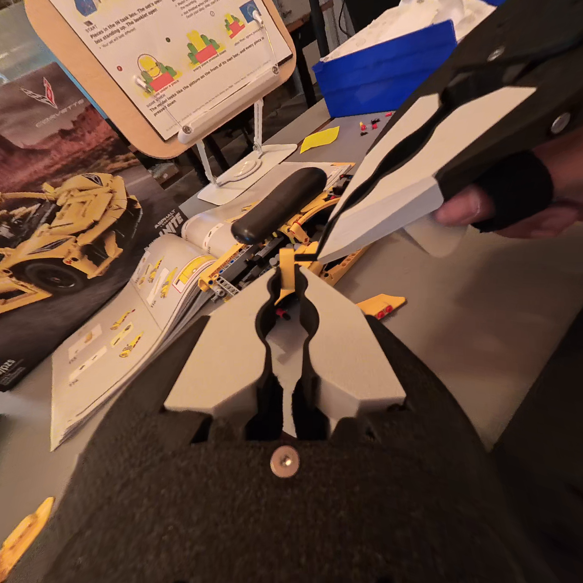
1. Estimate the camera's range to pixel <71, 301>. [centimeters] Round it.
38
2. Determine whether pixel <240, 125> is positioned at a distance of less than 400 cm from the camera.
yep
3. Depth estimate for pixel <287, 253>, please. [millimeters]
135
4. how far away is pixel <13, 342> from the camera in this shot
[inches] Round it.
14
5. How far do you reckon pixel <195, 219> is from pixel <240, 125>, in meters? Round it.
2.36
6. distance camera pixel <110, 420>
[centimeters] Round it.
6
